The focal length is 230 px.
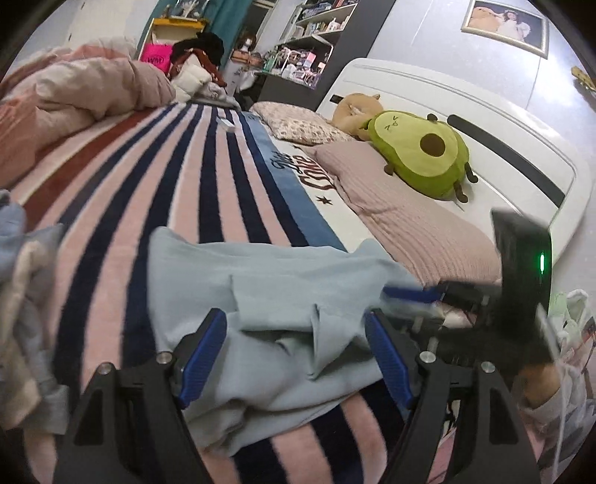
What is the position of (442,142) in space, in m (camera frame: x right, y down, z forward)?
(0.444, -0.332, 0.536)

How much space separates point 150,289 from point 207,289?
0.049 metres

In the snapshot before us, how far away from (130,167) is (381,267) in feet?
1.455

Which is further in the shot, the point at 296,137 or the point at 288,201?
the point at 296,137

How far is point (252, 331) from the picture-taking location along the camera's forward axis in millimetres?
146

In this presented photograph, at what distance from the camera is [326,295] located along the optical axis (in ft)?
0.684

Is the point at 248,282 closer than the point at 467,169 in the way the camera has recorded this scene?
Yes

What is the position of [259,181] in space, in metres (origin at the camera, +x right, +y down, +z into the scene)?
(-0.076, -0.141, 0.448)

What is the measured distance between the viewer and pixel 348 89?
1.075 meters

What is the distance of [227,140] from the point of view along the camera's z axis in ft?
1.938

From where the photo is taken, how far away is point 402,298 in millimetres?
203

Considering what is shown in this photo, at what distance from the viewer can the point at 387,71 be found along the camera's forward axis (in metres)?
0.838

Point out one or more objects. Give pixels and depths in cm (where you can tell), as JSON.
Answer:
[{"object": "white headboard", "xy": [484, 123]}, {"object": "pants", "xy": [268, 298], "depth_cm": 17.8}, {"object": "striped bed cover", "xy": [179, 179], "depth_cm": 34.5}]

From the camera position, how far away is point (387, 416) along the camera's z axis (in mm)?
159

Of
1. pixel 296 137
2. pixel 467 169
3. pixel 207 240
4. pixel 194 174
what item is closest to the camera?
pixel 207 240

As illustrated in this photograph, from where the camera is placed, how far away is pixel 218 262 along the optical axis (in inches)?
8.24

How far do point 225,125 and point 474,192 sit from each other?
34.46 inches

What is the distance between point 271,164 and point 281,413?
0.533m
